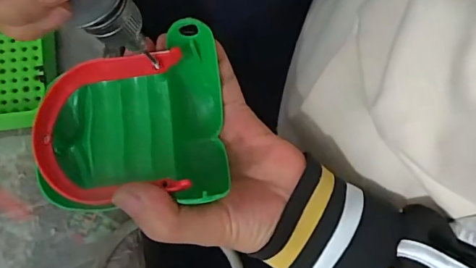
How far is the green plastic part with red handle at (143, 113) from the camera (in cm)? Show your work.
Endpoints: (35, 117), (222, 117)
Physical size ~ 10.1 cm
Size in the image = 222 - 35 = 187 px
Focal length ~ 430 px
Depth = focal length * physical size / size in the image = 430 * 10.1 / 187 = 23.2 cm
